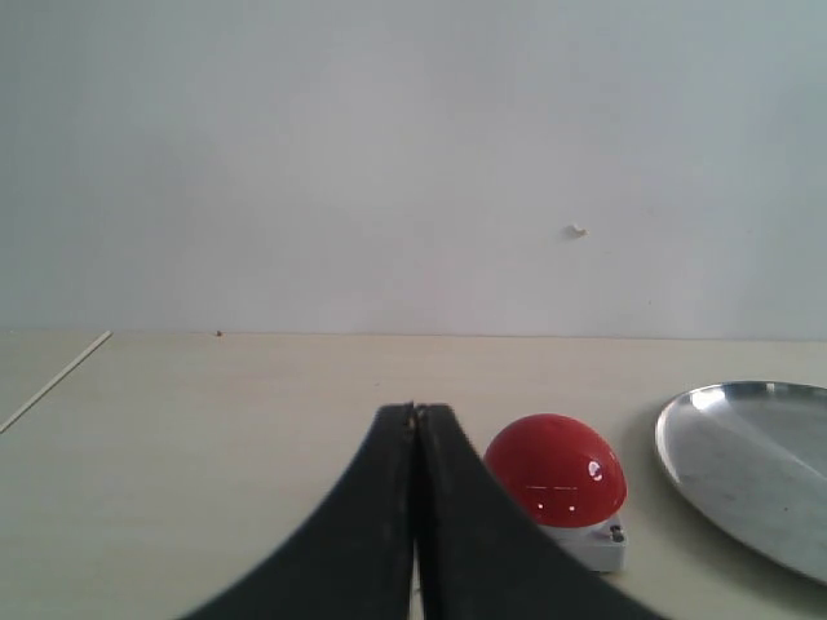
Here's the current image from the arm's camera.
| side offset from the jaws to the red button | 8.8 cm right |
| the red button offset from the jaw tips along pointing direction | 22.9 cm |
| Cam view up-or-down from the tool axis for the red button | down |
